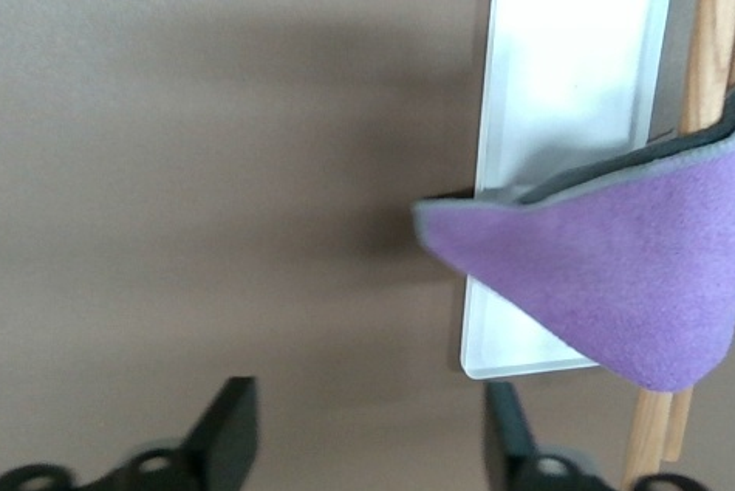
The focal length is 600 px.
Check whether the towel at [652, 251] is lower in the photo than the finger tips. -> no
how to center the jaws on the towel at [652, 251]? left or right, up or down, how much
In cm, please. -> right: 10.4; up: 3.8
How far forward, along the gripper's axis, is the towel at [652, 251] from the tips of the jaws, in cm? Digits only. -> 6.9
